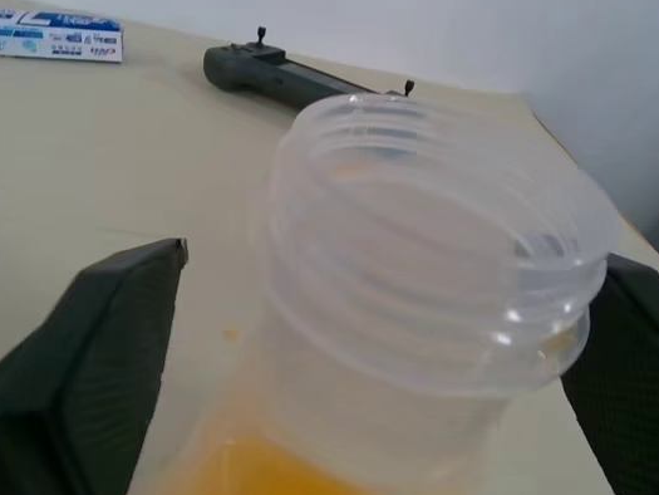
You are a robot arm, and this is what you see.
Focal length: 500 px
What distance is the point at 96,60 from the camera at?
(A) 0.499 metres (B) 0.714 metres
(A) 0.499 metres
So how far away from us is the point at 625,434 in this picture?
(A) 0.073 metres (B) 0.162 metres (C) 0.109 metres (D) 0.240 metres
(A) 0.073 metres
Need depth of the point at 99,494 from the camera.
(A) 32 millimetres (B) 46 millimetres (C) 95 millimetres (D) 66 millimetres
(D) 66 millimetres
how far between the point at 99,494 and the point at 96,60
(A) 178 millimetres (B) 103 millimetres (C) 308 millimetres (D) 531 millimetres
(D) 531 millimetres
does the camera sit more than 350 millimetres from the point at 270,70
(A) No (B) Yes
(B) Yes
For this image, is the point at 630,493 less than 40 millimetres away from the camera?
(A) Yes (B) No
(B) No
